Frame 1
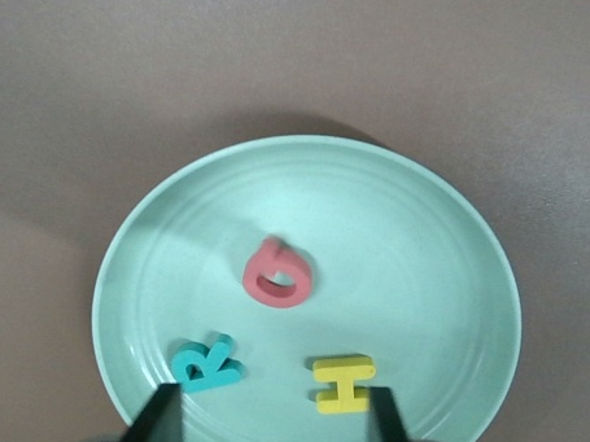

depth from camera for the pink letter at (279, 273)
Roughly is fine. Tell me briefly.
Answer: Roughly 25 cm from the viewpoint.
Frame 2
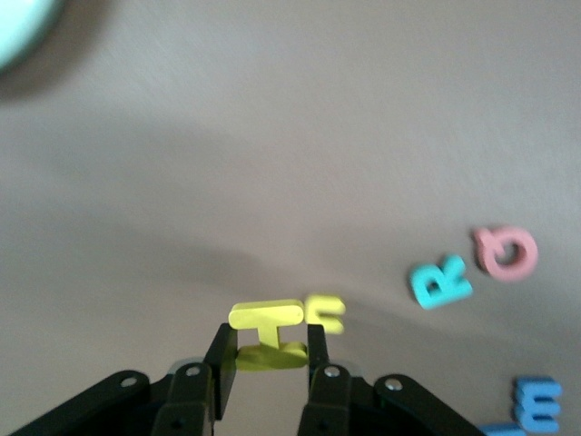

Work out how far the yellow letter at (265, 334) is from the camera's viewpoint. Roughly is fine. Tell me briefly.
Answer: Maybe 15 cm.
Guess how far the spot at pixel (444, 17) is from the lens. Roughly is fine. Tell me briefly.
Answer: Somewhere near 20 cm.
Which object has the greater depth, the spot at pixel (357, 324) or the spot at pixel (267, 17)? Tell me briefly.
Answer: My answer is the spot at pixel (357, 324).
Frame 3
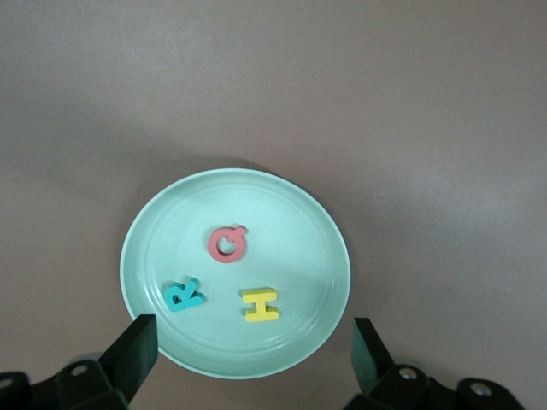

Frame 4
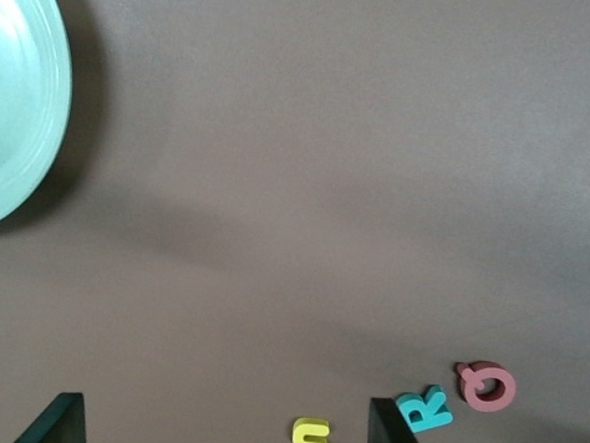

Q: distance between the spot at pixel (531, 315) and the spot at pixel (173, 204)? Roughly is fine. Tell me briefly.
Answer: 23 cm
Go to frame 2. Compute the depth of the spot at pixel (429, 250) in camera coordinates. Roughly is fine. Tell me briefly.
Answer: The depth is 23 cm.
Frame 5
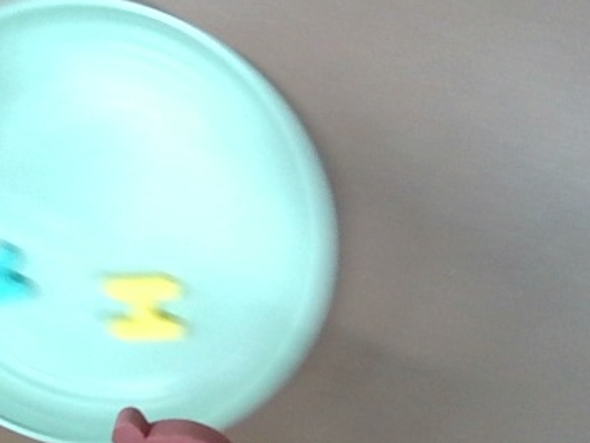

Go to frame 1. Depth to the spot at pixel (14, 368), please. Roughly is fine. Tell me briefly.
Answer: About 27 cm from the camera.
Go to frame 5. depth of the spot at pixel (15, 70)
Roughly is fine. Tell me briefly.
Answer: I'd say 26 cm.
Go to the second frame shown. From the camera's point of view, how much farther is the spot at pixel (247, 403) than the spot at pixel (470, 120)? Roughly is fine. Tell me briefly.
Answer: Just about 5 cm.
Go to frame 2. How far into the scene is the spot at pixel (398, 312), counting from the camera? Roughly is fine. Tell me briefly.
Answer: 24 cm.
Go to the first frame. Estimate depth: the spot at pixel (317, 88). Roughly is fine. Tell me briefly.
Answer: 22 cm.
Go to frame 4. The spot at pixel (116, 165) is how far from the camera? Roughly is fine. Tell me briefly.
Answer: The spot at pixel (116, 165) sits about 29 cm away.
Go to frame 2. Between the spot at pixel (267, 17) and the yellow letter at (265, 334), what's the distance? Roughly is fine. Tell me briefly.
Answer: Around 18 cm.
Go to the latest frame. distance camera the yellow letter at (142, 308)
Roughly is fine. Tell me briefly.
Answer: Roughly 29 cm from the viewpoint.
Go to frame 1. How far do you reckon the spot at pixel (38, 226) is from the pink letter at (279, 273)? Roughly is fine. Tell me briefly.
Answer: Somewhere around 12 cm.
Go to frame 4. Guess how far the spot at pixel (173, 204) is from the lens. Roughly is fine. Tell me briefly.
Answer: That's 30 cm.
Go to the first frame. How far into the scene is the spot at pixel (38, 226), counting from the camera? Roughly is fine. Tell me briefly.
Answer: Roughly 25 cm.
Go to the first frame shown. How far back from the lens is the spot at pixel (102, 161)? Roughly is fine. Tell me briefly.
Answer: Roughly 24 cm from the viewpoint.
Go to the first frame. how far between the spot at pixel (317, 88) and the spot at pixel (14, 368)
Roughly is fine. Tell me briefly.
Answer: That's roughly 22 cm.
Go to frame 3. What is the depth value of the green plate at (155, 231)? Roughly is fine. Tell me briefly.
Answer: Somewhere near 29 cm.
